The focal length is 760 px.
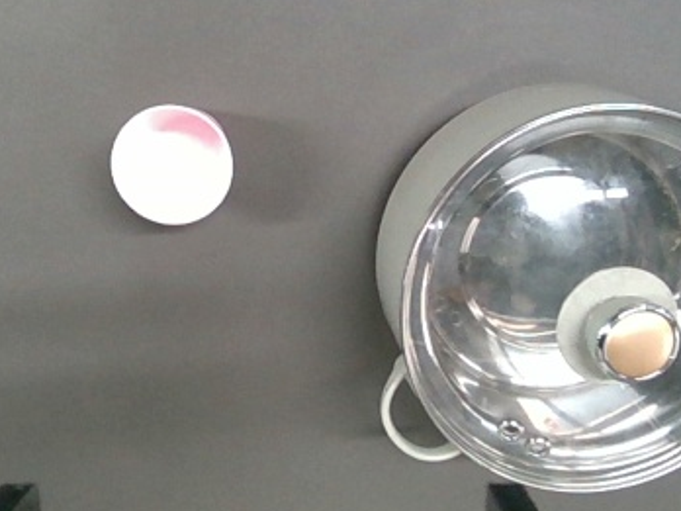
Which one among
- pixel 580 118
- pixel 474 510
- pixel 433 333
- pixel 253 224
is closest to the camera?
pixel 580 118

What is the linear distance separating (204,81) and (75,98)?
9.5 cm

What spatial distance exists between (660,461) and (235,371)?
0.310 meters

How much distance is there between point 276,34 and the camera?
537 mm

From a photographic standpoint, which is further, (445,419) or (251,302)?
(251,302)

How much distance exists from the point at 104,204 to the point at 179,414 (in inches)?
7.08

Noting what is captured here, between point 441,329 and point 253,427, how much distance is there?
20.4 cm

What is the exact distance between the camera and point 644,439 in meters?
0.502

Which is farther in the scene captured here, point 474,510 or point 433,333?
point 474,510

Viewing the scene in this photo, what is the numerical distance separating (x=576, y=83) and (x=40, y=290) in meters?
0.431

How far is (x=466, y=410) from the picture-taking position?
0.472 m

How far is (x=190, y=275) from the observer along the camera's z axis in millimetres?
580

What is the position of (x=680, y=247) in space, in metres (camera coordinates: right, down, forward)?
(0.240, -0.006, 0.548)

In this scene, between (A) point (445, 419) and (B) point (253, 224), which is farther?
(B) point (253, 224)

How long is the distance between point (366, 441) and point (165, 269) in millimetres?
217

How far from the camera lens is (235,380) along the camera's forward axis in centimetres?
60.6

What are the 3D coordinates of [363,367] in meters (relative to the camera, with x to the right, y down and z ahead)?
(0.017, 0.089, 0.611)

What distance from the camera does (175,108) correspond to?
1.533 ft

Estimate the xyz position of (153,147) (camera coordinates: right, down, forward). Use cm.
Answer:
(-11.9, -6.8, 47.5)

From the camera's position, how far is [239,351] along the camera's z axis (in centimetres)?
59.9

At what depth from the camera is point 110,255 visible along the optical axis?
22.48 inches

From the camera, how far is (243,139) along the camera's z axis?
0.555 m

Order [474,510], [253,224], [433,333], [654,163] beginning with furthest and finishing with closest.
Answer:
1. [474,510]
2. [253,224]
3. [654,163]
4. [433,333]
